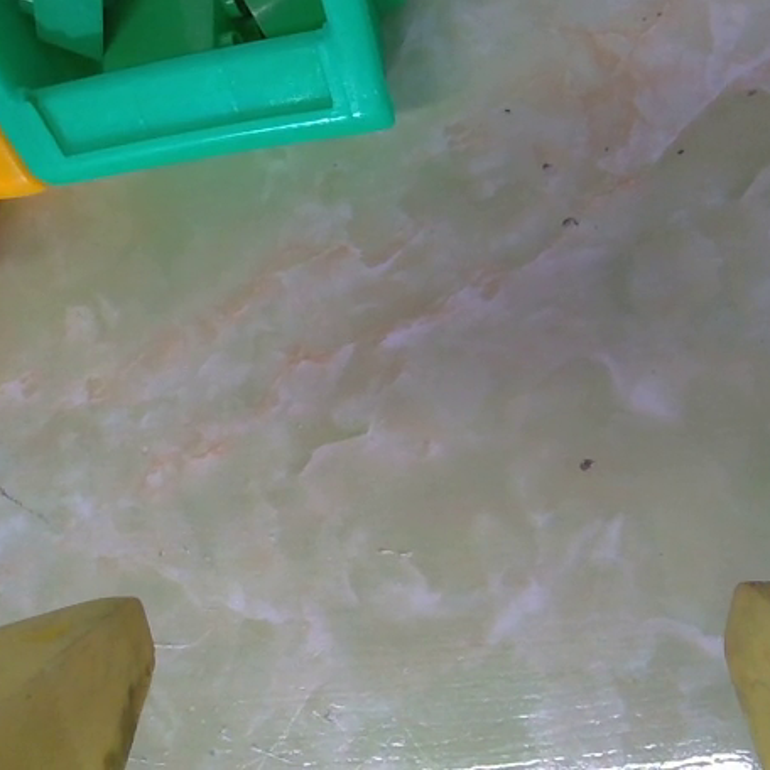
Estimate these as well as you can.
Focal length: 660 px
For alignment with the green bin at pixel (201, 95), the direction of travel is left.
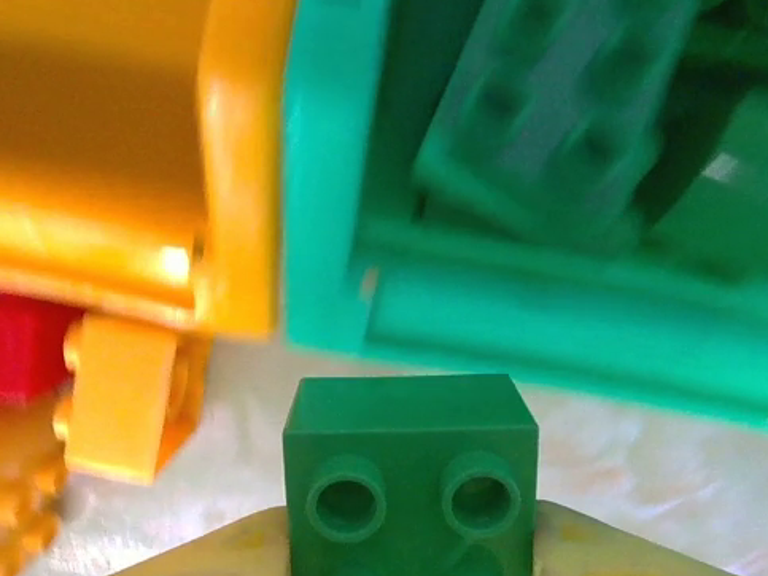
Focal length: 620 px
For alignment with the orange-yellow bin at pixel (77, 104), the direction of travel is left.
